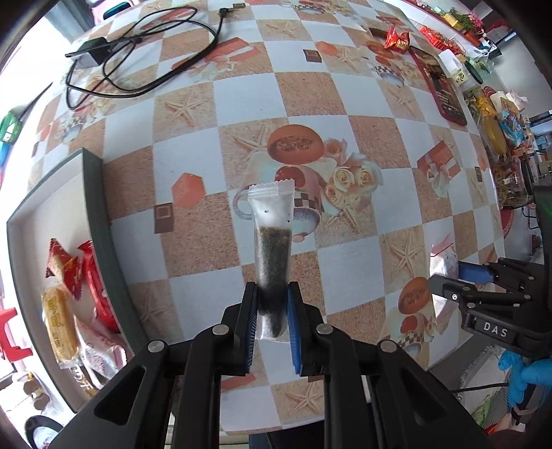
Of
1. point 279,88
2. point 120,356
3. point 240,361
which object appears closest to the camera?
point 240,361

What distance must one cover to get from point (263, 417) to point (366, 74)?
45.5 cm

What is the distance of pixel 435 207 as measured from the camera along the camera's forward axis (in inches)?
8.32

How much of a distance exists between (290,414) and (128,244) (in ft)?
0.867

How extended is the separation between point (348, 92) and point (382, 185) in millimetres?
123

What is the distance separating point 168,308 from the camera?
0.589ft

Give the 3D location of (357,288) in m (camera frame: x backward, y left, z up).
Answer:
(-0.198, -0.087, -0.054)

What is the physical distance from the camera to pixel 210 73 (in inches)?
7.34

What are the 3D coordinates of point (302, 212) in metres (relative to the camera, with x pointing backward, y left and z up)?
(-0.193, -0.028, 0.021)

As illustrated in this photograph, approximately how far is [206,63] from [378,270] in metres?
0.313

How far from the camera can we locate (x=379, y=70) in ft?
0.686

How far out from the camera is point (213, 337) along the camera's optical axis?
67 mm

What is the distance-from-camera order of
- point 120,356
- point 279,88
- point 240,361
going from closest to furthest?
point 240,361, point 120,356, point 279,88

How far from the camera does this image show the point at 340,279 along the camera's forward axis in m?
0.197

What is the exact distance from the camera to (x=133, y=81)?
0.176 meters

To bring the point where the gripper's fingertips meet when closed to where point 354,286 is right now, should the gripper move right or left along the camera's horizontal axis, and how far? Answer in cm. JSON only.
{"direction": "right", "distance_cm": 8.4}

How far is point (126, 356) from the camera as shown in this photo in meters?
0.154

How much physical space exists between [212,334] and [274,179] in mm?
152

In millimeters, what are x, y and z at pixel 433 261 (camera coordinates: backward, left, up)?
(-211, -206, -33)

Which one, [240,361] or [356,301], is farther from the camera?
[356,301]

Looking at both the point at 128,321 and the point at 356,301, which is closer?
the point at 128,321

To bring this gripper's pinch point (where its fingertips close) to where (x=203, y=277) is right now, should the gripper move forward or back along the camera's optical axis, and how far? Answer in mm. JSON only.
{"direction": "forward", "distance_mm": 53}

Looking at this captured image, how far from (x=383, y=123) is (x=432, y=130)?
102mm

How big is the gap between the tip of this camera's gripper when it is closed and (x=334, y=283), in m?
0.090

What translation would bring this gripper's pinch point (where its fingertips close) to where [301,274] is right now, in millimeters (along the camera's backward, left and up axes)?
(-63, -28, -1)

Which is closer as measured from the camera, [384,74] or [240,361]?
[240,361]

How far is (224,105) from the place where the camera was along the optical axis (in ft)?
0.617
